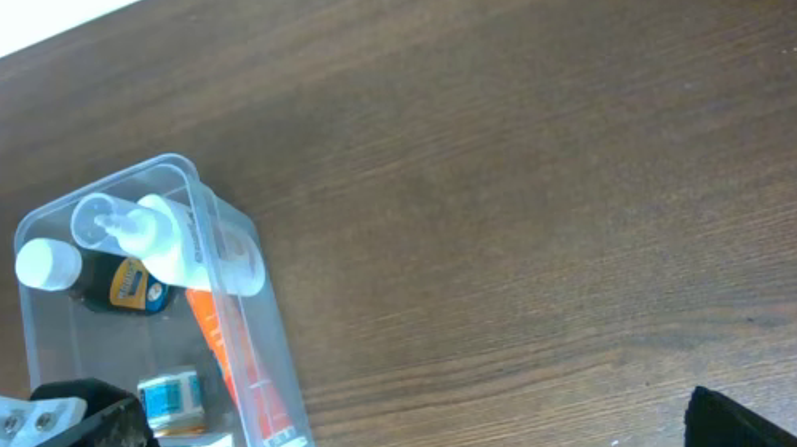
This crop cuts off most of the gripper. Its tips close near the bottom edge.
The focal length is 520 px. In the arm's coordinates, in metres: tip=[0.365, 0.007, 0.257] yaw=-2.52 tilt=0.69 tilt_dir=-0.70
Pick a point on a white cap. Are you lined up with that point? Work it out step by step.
White cap: at (47, 264)
Going straight down, the gripper lands at: (477, 382)
Gap right in the picture ≈ -0.244 m
Gap up in the picture ≈ 0.069 m
Picture right, in the arm's axes = (cos(yaw), sin(yaw)) = (cos(-2.52), sin(-2.52)) = (-0.813, -0.582)
Picture up, in the arm's axes = (-sin(yaw), cos(yaw)) = (0.582, -0.813)
Move = gap right * picture right + gap up * picture up = -0.244 * (-0.813, -0.582) + 0.069 * (0.582, -0.813) = (0.239, 0.086) m
New position = tip + move = (0.365, 0.007) + (0.239, 0.086) = (0.604, 0.093) m
Distance to move = sqrt(0.239^2 + 0.086^2) = 0.254 m
Lined up (within 0.02 m)? 0.254 >= 0.02, so no
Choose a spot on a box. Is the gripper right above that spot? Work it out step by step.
Box: at (115, 347)
Going straight down, the gripper lands at: (477, 382)
Gap right in the picture ≈ -0.286 m
Gap up in the picture ≈ 0.024 m
Picture right, in the arm's axes = (cos(yaw), sin(yaw)) = (cos(-2.52), sin(-2.52)) = (-0.813, -0.582)
Picture up, in the arm's axes = (-sin(yaw), cos(yaw)) = (0.582, -0.813)
Move = gap right * picture right + gap up * picture up = -0.286 * (-0.813, -0.582) + 0.024 * (0.582, -0.813) = (0.246, 0.147) m
New position = tip + move = (0.365, 0.007) + (0.246, 0.147) = (0.611, 0.154) m
Distance to move = sqrt(0.246^2 + 0.147^2) = 0.287 m
Lined up (within 0.02 m)? 0.287 >= 0.02, so no
